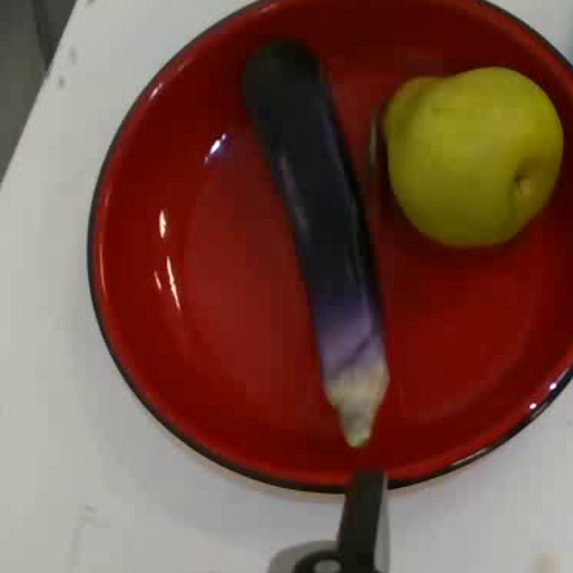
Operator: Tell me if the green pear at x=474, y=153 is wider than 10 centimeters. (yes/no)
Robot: No
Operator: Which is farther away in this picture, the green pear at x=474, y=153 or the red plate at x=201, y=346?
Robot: The red plate
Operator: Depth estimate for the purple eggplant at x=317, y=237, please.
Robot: Approximately 41 centimeters
